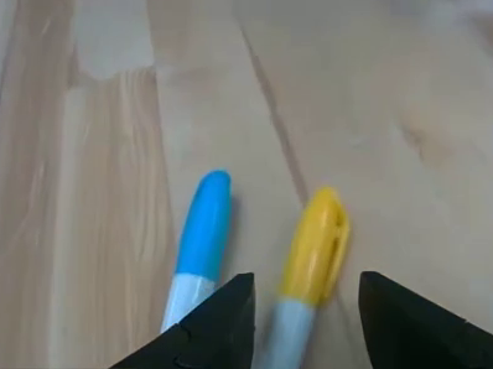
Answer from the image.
Find the depth of the yellow-capped marker seen at (316, 255). Tell me briefly.
=> The yellow-capped marker seen at (316, 255) lies at roughly 0.111 m from the camera.
How wide must the gripper open to fit around the blue cap seen at (203, 242)? Tell me briefly.
=> The blue cap seen at (203, 242) measures 0.013 m across.
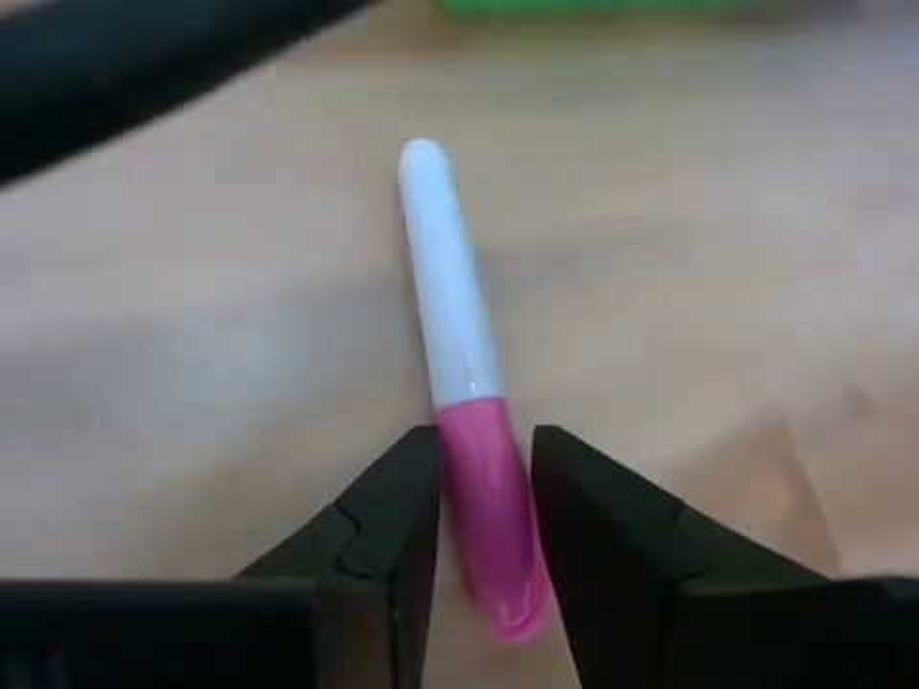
Find the depth of the pink marker seen at (487, 475). Tell me briefly.
=> The pink marker seen at (487, 475) lies at roughly 0.091 m from the camera.
How wide must the gripper open to fit around the pink marker seen at (487, 475)? Tell me briefly.
=> The pink marker seen at (487, 475) measures 0.010 m across.
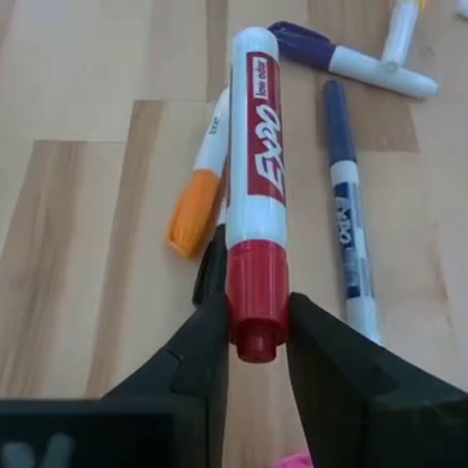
Find the depth of the orange-capped marker seen at (195, 206). Tell me briefly.
=> The orange-capped marker seen at (195, 206) lies at roughly 0.167 m from the camera.
How wide must the gripper open to fit around the red-capped marker seen at (256, 213)? Tell me briefly.
=> The red-capped marker seen at (256, 213) measures 0.015 m across.
